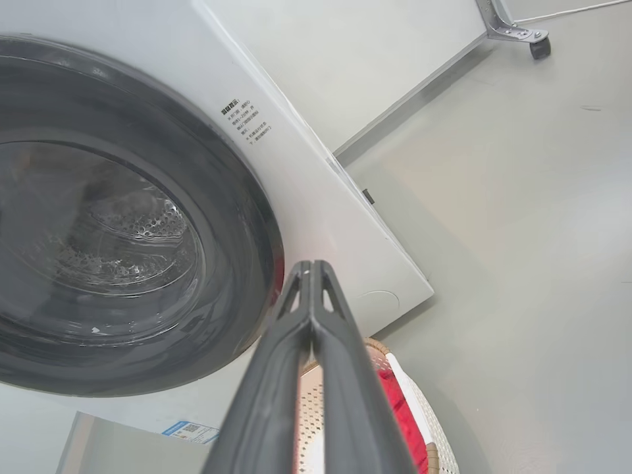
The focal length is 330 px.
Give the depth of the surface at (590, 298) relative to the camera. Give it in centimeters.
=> approx. 45.1 centimeters
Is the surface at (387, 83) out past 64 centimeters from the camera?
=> yes
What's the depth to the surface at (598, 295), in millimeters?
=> approx. 448 millimeters
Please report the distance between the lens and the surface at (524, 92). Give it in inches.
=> approx. 33.0 inches
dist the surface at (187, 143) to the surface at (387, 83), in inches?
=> approx. 33.4 inches
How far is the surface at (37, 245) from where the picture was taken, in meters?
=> approx. 0.425 meters
